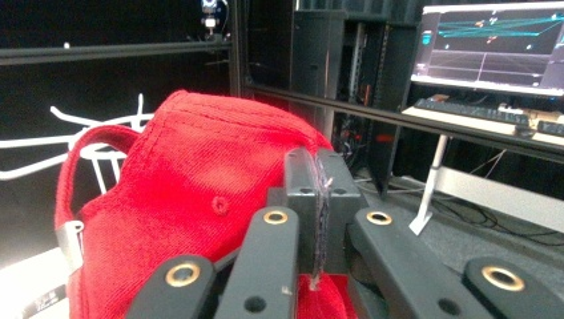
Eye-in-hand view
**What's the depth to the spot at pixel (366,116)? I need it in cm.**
115 cm.

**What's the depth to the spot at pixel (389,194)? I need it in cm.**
203 cm.

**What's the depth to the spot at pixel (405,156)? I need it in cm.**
210 cm.

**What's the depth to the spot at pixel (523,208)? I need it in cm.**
141 cm.

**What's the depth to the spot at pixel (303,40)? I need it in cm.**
157 cm.

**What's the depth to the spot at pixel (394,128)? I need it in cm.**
162 cm.

